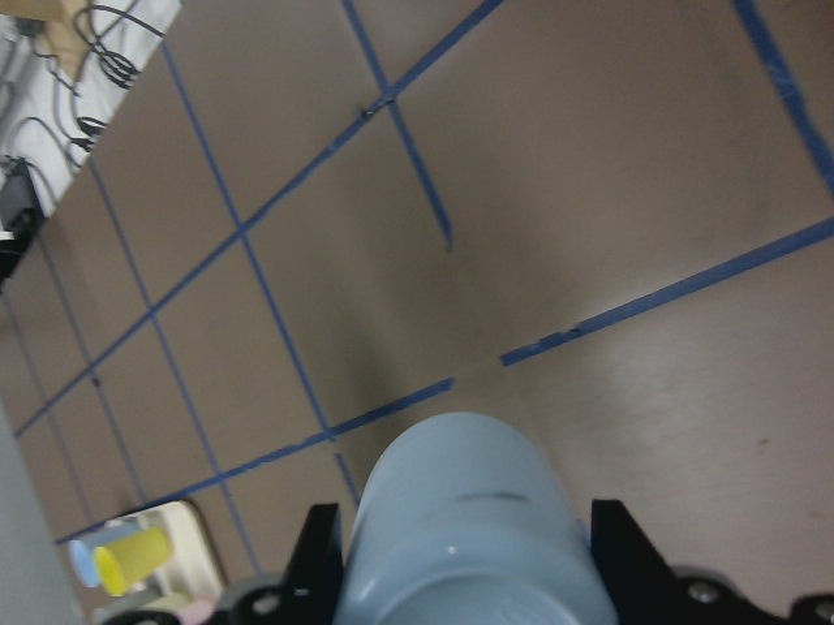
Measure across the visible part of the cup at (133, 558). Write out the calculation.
Actual size ≈ 6.3 cm
Edges: (125, 537), (141, 579)
Size in pixels = √((141 − 125)² + (579 − 537)²) = 45 px
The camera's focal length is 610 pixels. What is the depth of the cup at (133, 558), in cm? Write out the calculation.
Distance from the camera = focal length × actual size / size in pixels = 610 × 6.3 / 45 = 85.4 cm
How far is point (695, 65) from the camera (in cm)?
35.9
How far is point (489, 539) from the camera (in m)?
0.13
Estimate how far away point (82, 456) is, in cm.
105.8
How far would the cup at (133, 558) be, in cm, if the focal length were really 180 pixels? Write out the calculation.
Distance from the camera = focal length × actual size / size in pixels = 180 × 6.3 / 45 = 25.2 cm
